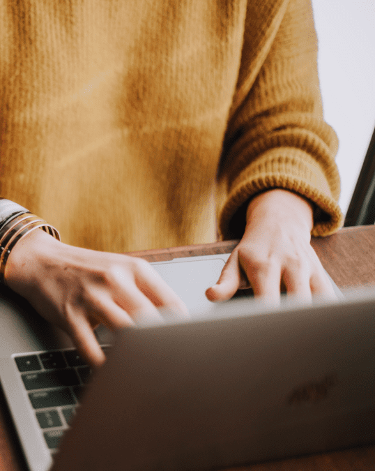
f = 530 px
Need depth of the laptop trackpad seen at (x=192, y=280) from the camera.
It's roughly 0.45 m from the lens.

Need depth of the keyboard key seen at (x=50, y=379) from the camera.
It's roughly 0.35 m from the lens.

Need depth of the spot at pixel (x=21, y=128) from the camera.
It's roughly 0.53 m from the lens.

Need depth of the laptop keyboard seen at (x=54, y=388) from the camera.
It's roughly 0.34 m from the lens.

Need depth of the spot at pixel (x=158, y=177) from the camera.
It's roughly 0.65 m from the lens.

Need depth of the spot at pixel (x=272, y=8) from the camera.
It's roughly 0.56 m from the lens.

